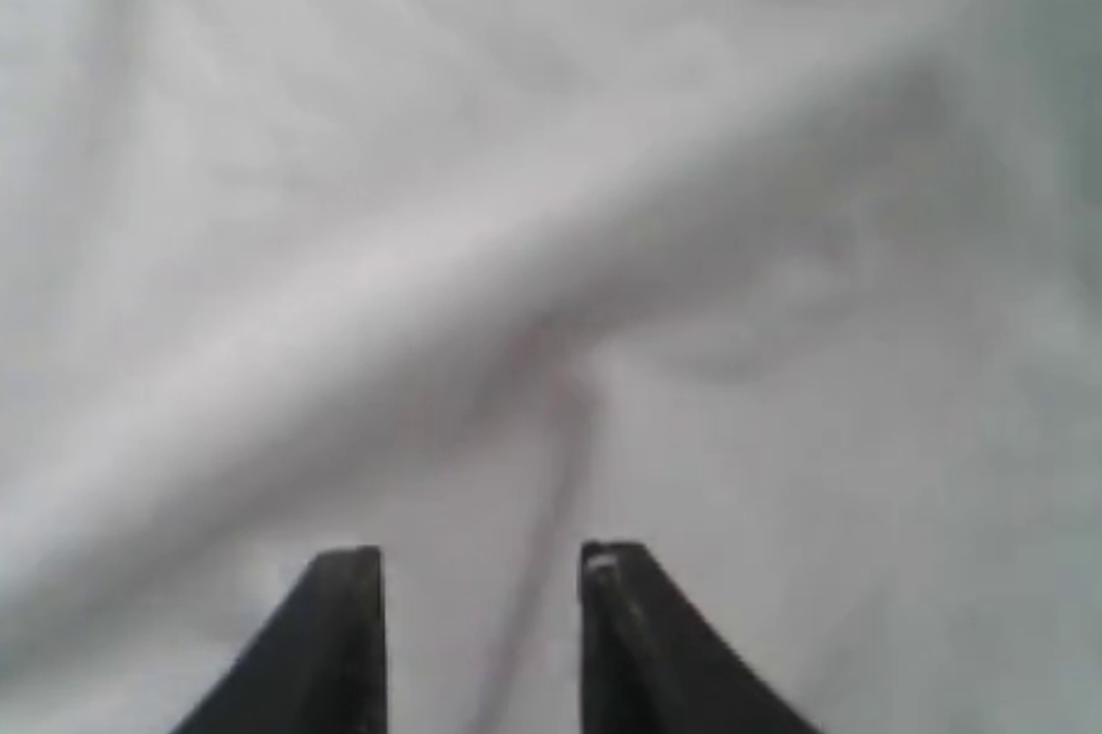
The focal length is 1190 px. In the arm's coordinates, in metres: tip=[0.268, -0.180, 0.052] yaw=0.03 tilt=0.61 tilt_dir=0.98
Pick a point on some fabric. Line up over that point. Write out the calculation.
Fabric: pixel (226, 182)
Spot straight below the gripper: (310, 577)
Offset right in the image ~ -0.013 m
Offset up in the image ~ 0.061 m
Image right, in the arm's axes = (cos(yaw), sin(yaw)) = (cos(0.03), sin(0.03)) = (1.000, 0.030)
Image up, in the arm's axes = (-sin(yaw), cos(yaw)) = (-0.030, 1.000)
Move = offset right * image right + offset up * image up = -0.013 * (1.000, 0.030) + 0.061 * (-0.030, 1.000) = (-0.015, 0.061) m
Goal = tip + move = (0.268, -0.180) + (-0.015, 0.061) = (0.253, -0.119) m
Length of the move = sqrt((-0.015)**2 + 0.061**2) = 0.063 m
Already lined up (within 0.02 m)? 0.063 >= 0.02, so no
